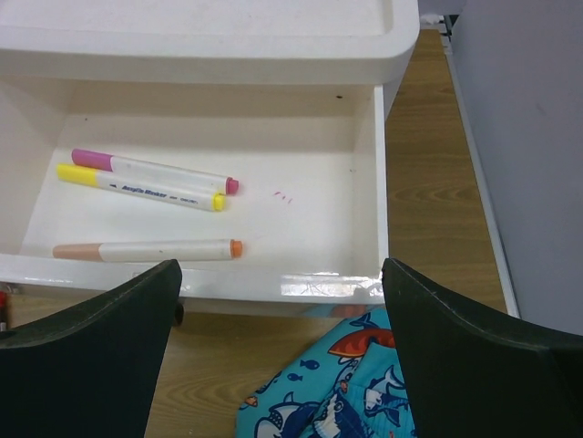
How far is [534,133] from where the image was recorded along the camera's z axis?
42.4 centimetres

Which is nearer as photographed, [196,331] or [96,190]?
[96,190]

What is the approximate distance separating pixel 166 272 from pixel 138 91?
8.26 inches

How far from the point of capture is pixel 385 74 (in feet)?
0.68

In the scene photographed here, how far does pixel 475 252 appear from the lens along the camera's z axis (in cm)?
42.2

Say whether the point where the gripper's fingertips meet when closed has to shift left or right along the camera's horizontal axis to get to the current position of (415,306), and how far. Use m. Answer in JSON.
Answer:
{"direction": "right", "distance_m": 0.043}

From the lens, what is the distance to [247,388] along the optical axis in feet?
1.16

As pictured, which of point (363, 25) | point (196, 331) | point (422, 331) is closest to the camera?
point (422, 331)

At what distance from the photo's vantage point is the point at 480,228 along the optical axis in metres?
0.43

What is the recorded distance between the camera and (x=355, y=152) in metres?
0.27

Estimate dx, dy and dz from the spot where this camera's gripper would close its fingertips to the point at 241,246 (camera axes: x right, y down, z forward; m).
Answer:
(-0.029, -0.002, 0.093)

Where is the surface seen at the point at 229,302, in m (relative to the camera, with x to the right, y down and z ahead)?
(-0.033, 0.041, 0.180)

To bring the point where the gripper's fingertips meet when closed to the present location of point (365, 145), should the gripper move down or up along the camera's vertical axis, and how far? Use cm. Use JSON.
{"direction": "up", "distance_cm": 6.8}

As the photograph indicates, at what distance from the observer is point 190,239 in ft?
0.80

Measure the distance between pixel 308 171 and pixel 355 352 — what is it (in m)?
0.19

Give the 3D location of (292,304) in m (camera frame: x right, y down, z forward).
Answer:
(-0.001, 0.041, 0.177)

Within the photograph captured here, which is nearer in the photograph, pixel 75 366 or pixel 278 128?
pixel 75 366

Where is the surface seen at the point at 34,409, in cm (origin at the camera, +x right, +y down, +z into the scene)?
(-4.9, 3.5, 6.6)

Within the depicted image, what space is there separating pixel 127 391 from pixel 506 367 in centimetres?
9.6

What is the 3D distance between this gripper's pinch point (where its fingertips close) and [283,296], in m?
0.03

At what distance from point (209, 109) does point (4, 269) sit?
173mm

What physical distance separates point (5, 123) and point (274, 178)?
0.576 ft

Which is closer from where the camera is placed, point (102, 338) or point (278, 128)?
point (102, 338)

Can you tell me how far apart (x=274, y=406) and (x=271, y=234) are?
18.3cm

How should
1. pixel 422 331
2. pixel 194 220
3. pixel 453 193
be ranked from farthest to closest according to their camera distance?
pixel 453 193, pixel 194 220, pixel 422 331

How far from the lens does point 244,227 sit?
249 mm

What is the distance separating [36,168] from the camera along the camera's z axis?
251 millimetres
